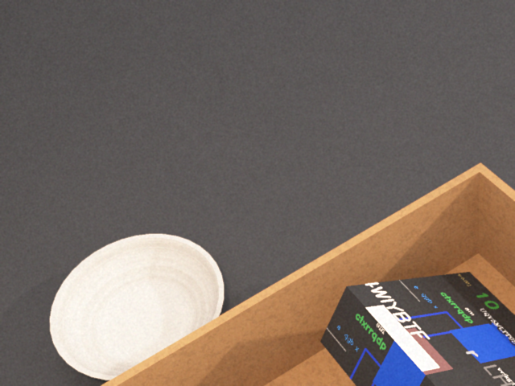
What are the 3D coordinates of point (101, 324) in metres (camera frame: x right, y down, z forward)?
(-0.097, 0.082, 0.559)

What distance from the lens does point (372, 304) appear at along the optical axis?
44.2 centimetres

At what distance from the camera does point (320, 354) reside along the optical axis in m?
0.52

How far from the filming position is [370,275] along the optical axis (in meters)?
0.50

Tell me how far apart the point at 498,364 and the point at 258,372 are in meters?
0.14

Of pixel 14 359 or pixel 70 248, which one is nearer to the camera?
pixel 14 359

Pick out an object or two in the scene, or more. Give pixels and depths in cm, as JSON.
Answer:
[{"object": "bowl", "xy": [133, 302], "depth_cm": 56.7}]

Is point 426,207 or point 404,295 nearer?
point 404,295

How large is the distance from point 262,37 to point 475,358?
1.256 ft

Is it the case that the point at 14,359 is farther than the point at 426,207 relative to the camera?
Yes

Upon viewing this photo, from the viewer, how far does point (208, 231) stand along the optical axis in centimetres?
60.3

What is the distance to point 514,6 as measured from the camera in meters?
0.71

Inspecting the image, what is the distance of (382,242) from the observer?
48.8 centimetres

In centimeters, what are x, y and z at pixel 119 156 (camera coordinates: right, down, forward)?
(-10.2, -2.7, 66.9)

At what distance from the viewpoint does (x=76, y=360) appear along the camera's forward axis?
0.52 m

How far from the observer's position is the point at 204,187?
2.071 ft

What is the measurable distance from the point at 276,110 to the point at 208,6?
15.8 centimetres

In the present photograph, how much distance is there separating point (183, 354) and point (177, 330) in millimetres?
92
